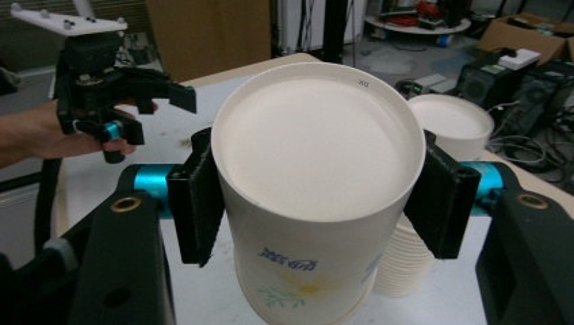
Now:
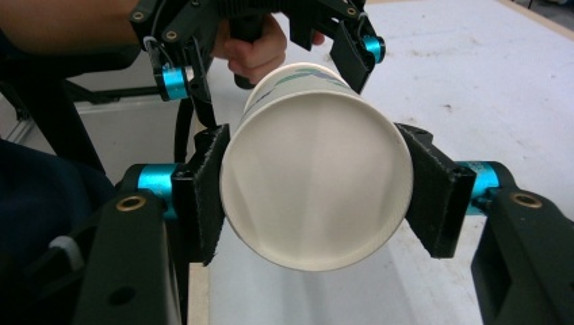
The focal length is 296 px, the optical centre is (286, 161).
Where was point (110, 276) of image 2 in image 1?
on the gripper
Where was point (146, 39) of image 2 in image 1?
moved
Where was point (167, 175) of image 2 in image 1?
on the gripper
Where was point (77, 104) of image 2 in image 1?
out of view
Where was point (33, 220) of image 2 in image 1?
out of view
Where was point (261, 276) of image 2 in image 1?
out of view
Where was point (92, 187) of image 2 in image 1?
out of view
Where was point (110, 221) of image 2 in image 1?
on the gripper
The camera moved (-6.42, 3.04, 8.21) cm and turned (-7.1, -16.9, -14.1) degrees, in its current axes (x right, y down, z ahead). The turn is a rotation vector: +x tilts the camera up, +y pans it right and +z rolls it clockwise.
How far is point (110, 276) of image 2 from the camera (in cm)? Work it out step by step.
Match in image 1: it moves with the camera, so can't triangulate
Estimated depth ≈ 5.0 cm
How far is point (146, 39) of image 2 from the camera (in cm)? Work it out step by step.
Match in image 1: it moved, so can't triangulate
Estimated depth ≈ 15.4 cm
